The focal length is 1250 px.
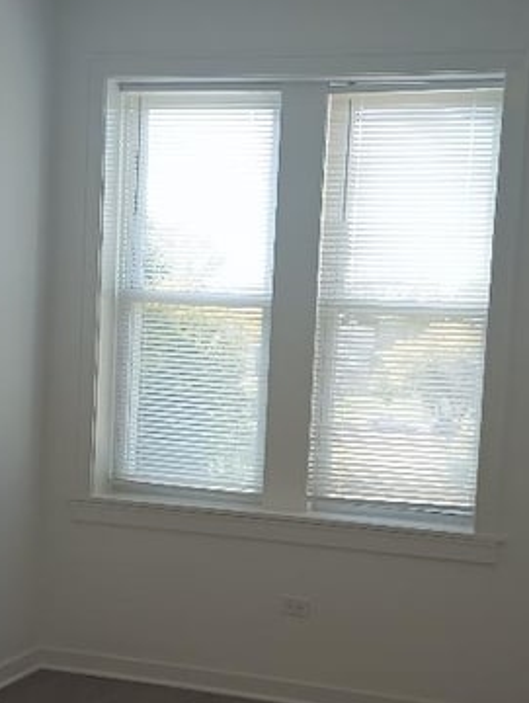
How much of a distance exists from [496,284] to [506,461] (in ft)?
2.19

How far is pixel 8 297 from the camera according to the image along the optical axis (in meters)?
5.04

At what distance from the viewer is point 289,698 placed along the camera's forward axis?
16.4 ft

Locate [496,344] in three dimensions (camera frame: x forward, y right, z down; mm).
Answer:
(4746, 875, -21)

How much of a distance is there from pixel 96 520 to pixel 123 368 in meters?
0.66

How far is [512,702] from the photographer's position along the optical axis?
473 centimetres

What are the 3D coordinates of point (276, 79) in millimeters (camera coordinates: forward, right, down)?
(5058, 46, -1059)

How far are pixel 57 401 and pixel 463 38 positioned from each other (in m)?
2.19

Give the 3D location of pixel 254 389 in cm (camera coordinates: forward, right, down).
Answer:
(517, -4, 16)

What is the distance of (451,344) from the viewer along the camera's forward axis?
4894 mm

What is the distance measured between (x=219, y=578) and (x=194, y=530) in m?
0.23

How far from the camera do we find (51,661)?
210 inches

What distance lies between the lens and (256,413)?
5166mm

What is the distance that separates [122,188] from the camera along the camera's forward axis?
5.35 meters

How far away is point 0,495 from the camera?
504 cm

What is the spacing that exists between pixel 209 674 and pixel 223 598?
1.08 ft

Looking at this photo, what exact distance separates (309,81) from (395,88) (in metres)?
0.34

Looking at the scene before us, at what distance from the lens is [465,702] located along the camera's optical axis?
15.7 ft
